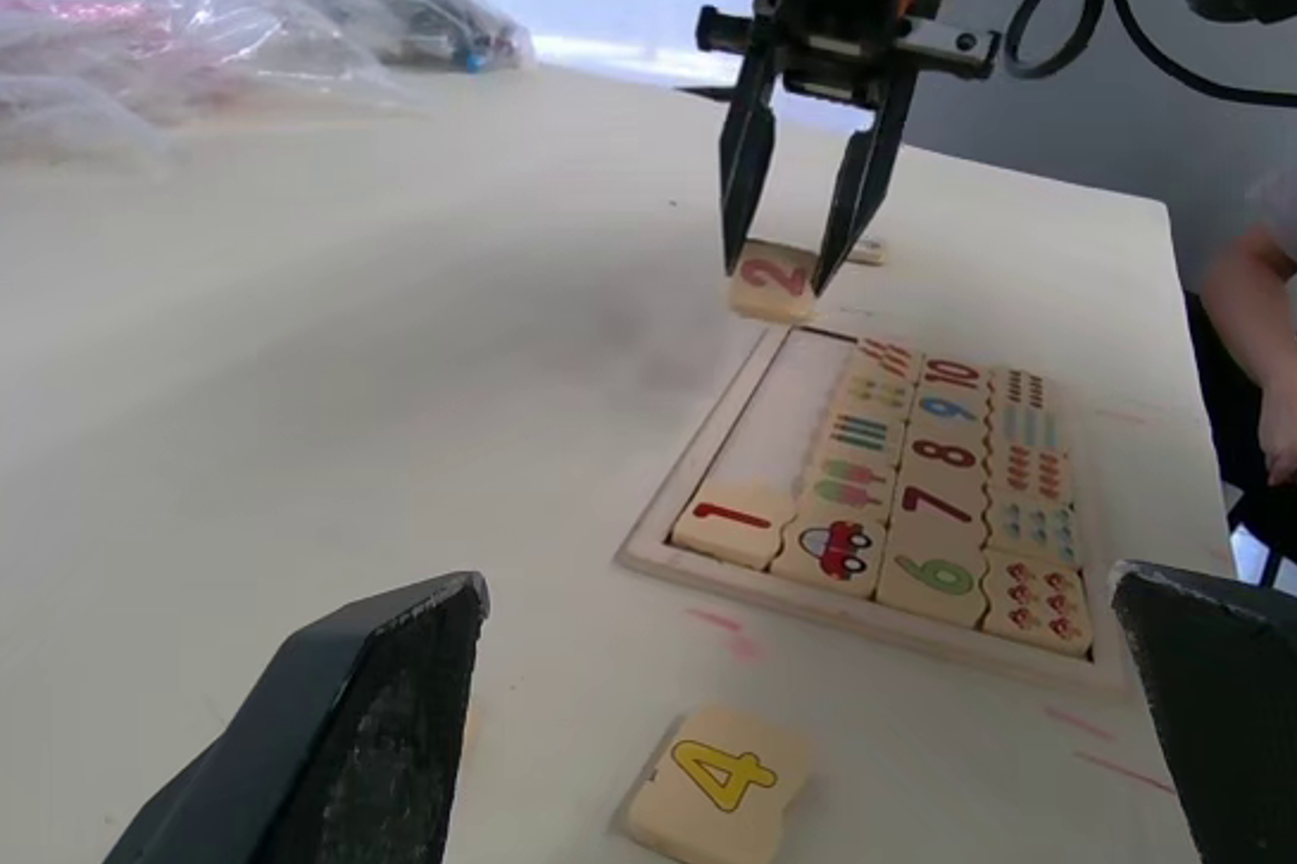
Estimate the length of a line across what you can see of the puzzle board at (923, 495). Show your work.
True size ~ 12.9 cm
Endpoints: (700, 433), (1103, 545)
Size in pixels = sqrt((1103 - 700)**2 + (545 - 433)**2) = 418 px
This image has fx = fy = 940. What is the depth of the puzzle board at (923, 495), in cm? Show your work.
Distance = focal length * true size / size in pixels = 940 * 12.9 / 418 = 29.0 cm
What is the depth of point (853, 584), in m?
0.243
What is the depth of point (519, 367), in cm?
32.5
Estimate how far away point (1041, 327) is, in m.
0.452
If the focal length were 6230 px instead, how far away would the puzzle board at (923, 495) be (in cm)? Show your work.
Distance = focal length * true size / size in pixels = 6230 * 12.9 / 418 = 192.3 cm
